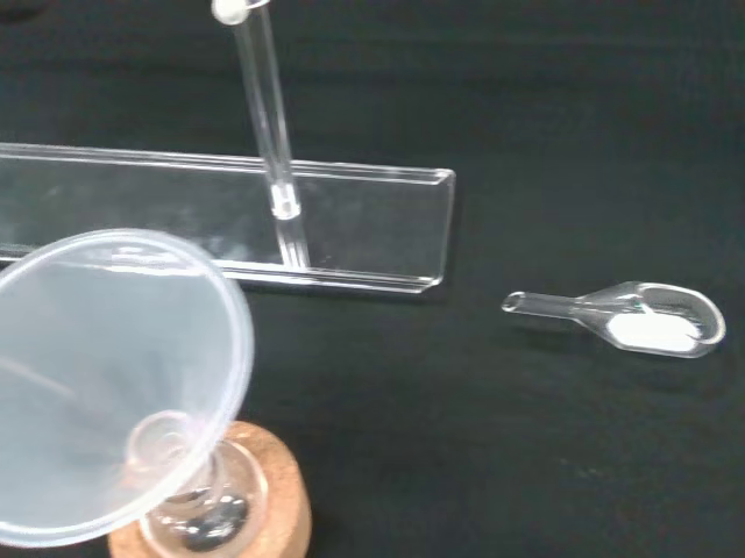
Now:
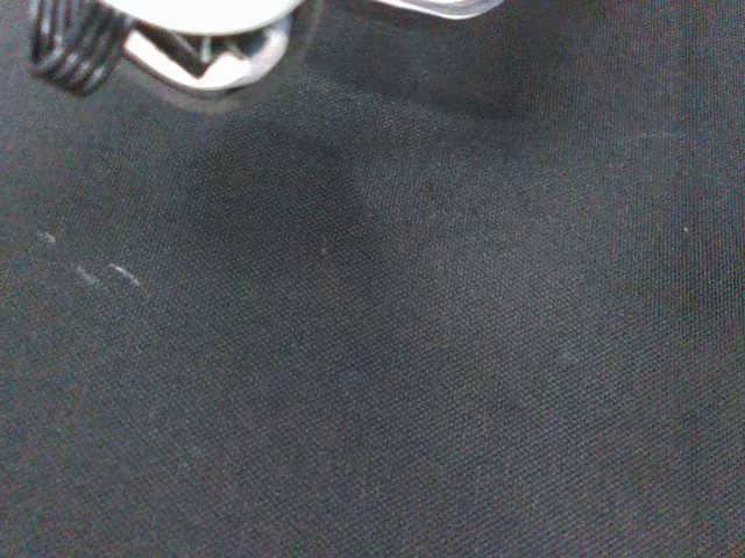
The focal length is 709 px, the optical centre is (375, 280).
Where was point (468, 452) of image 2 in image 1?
out of view
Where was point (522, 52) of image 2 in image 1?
[727, 362]
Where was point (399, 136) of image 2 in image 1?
[687, 403]
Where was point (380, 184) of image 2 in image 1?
[685, 423]
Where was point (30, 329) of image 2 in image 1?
[575, 488]
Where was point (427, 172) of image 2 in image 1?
[703, 417]
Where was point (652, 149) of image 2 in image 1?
out of view
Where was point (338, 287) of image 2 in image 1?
[682, 466]
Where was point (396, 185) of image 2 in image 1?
[692, 423]
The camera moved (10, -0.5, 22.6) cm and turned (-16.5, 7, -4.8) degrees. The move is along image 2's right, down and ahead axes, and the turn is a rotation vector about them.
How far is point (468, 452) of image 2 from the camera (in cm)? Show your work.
Same point in image 1: out of view, so can't triangulate
Depth ~ 11.4 cm
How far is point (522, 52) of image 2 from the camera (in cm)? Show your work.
Same point in image 1: (727, 362)
Lens distortion: small
Without the rotation = (727, 362) rotated by (16.5, -7, 4.8) degrees = (626, 182)
Disparity in y = 182 - 52 = 130 px
Pixels from centre = 182 - 280 = -98 px
Depth = (focal length * move down - pixels from centre * move ahead) / disparity = (709 * (-0.5) - (-98) * 22.6) / 130 = (-354.5 - (-2214.8)) / 130 = 1860.3 / 130 = 14.3 cm
